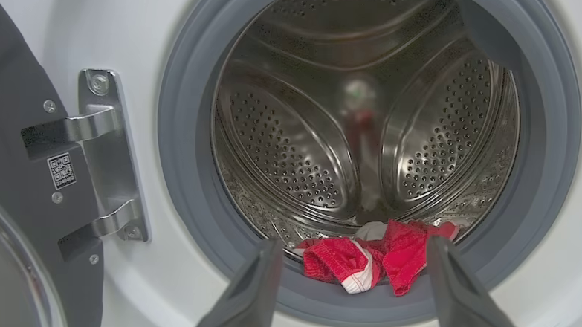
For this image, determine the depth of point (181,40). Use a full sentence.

Measured from the camera, point (181,40) is 10.4 in away.

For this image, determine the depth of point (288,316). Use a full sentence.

Measured from the camera, point (288,316) is 13.8 in away.

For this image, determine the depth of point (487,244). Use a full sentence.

Measured from the camera, point (487,244) is 12.3 in away.

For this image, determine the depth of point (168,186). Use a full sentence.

Measured from the camera, point (168,186) is 12.3 in away.

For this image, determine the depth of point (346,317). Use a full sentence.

Measured from the camera, point (346,317) is 13.4 in away.

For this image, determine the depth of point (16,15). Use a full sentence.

Measured from the camera, point (16,15) is 10.2 in away.

